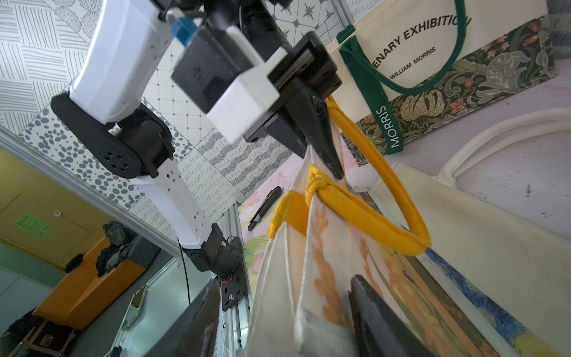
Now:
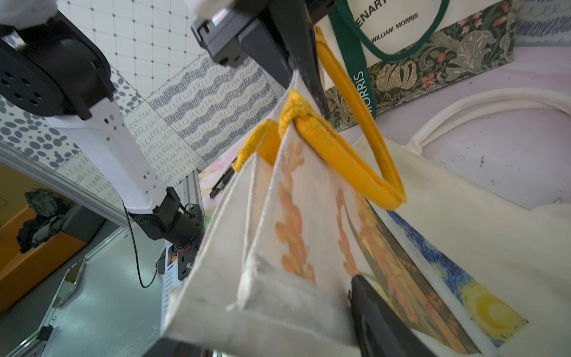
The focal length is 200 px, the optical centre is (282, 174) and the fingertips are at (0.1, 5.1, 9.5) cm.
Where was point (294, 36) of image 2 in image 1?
[305, 122]
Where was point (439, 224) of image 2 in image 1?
[480, 260]
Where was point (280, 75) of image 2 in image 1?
[297, 148]
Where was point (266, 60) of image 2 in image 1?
[285, 139]
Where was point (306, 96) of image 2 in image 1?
[322, 167]
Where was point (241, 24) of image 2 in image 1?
[266, 118]
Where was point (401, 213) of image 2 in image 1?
[436, 250]
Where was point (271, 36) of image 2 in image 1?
[288, 123]
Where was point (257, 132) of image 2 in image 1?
[282, 202]
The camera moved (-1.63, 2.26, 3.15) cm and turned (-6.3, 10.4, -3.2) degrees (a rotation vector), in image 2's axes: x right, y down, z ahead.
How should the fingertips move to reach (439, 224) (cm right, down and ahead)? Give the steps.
In image 1: (480, 260)
Lens distortion: small
Corrected for the turn = (480, 260) rotated by (6.3, -10.4, 3.2) degrees = (409, 233)
Parallax in x = 409 - 439 = -30 px
Pixels from centre = 409 - 282 = 127 px
Depth = (focal length * move right - pixels from centre * move ahead) / parallax = (200 * (-1.63) - 127 * 3.15) / (-30) = (-326 - 400.05) / (-30) = -726.05 / (-30) = 24.2 cm
Right of the camera ~ 19.0 cm
Down from the camera ~ 5.6 cm
Offset = (right, down, depth) - fingertips = (19.0, 5.6, 24.2) - (0.1, 5.1, 9.5) = (18.9, 0.5, 14.7) cm
Between the fingers? no
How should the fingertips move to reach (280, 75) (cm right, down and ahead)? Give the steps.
In image 1: (297, 148)
Lens distortion: small, but non-square pixels can throw off triangulation
Depth ~ 14.1 cm
Right of the camera ~ -0.1 cm
Down from the camera ~ -6.5 cm
Offset = (right, down, depth) - fingertips = (-0.1, -6.5, 14.1) - (0.1, 5.1, 9.5) = (-0.2, -11.6, 4.6) cm
Between the fingers? no
